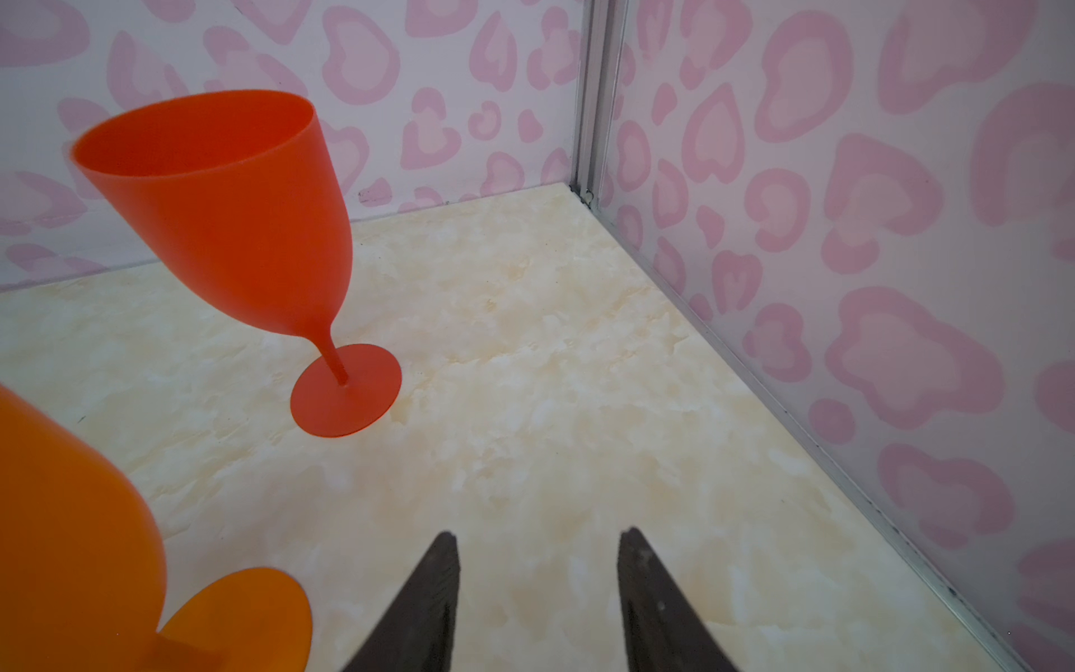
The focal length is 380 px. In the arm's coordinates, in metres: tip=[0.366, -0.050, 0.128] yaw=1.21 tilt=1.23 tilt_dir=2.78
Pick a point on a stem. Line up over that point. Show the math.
Stem: pixel (322, 341)
Going straight down, the gripper lands at: (533, 636)
Error right in the image ≈ -0.122 m
Error up in the image ≈ 0.125 m
Image right, in the arm's axes = (cos(yaw), sin(yaw)) = (cos(1.21), sin(1.21)) = (0.353, 0.936)
Image up, in the arm's axes = (-sin(yaw), cos(yaw)) = (-0.936, 0.353)
Move = error right × image right + error up × image up = -0.122 × (0.353, 0.936) + 0.125 × (-0.936, 0.353) = (-0.160, -0.070) m
New position = tip + move = (0.366, -0.050) + (-0.160, -0.070) = (0.206, -0.120) m
Distance to move = √((-0.160)² + (-0.070)²) = 0.175 m
Lined up before the move (within 0.02 m)? 0.175 ≥ 0.02, so no
